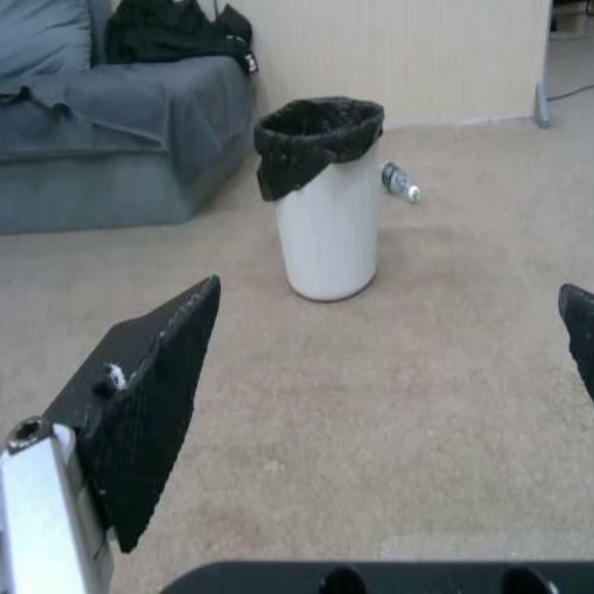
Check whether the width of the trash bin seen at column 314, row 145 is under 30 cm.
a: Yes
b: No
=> a
